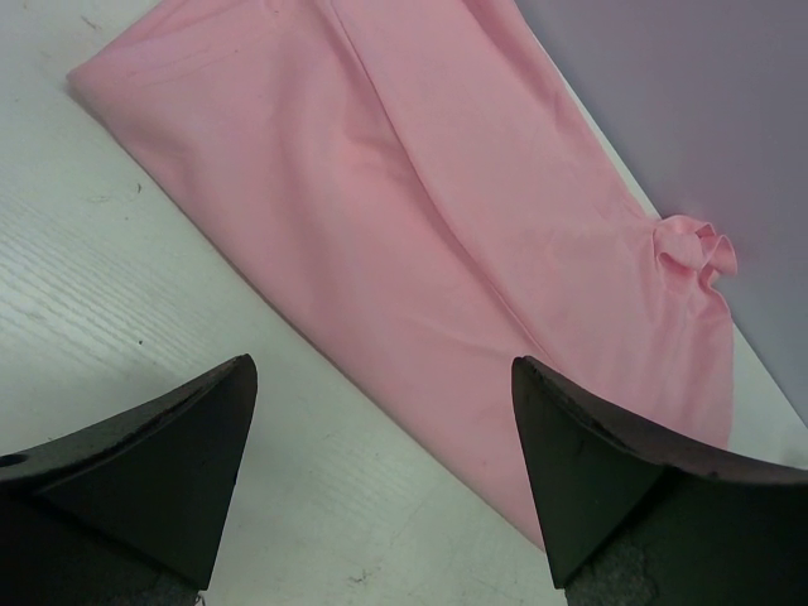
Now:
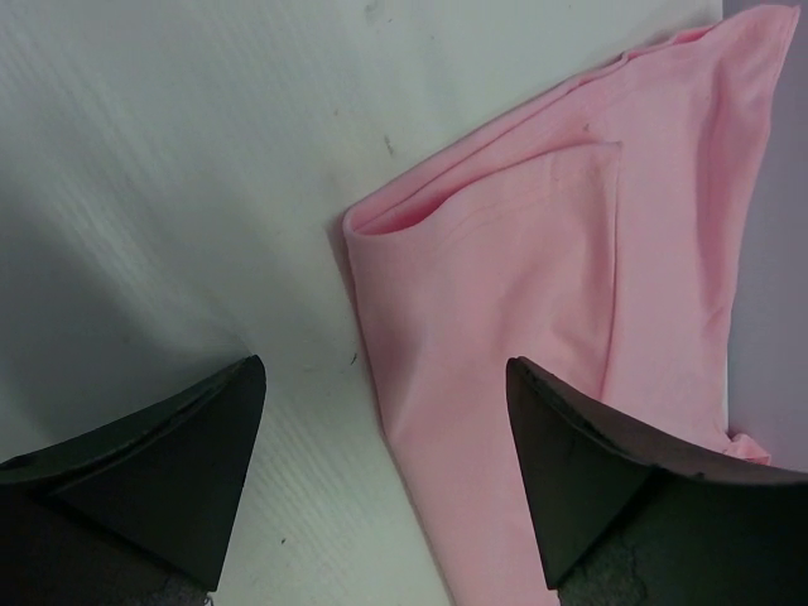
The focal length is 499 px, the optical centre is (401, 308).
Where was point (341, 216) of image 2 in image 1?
[71, 80]
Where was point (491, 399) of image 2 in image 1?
[311, 207]
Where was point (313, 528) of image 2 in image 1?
[170, 329]
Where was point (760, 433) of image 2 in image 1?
[685, 204]
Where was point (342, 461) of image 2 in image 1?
[172, 271]
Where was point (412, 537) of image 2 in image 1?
[285, 334]
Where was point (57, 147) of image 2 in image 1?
out of view
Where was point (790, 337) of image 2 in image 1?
[641, 95]
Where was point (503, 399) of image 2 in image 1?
[325, 206]
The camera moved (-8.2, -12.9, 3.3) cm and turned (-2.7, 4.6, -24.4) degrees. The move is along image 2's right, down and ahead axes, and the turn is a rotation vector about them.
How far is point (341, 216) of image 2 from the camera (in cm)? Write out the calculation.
Same point in image 1: (71, 80)
Lens distortion: small
With the camera's turn undone = (71, 80) rotated by (2.7, -4.6, 24.4) degrees = (143, -97)
Shift in y = -97 - 216 = -313 px
Pixels from centre = -97 - 308 = -405 px
Depth = (focal length * move down - pixels from centre * move ahead) / shift = (499 * (-12.9) - (-405) * 3.3) / (-313) = (-6437.1 - (-1336.5)) / (-313) = -5100.6 / (-313) = 16.3 cm
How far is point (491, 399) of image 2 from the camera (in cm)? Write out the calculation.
Same point in image 1: (311, 207)
Lens distortion: small
With the camera's turn undone = (311, 207) rotated by (2.7, -4.6, 24.4) degrees = (325, 144)
Shift in y = 144 - 399 = -255 px
Pixels from centre = 144 - 308 = -164 px
Depth = (focal length * move down - pixels from centre * move ahead) / shift = (499 * (-12.9) - (-164) * 3.3) / (-255) = (-6437.1 - (-541.2)) / (-255) = -5895.9 / (-255) = 23.1 cm
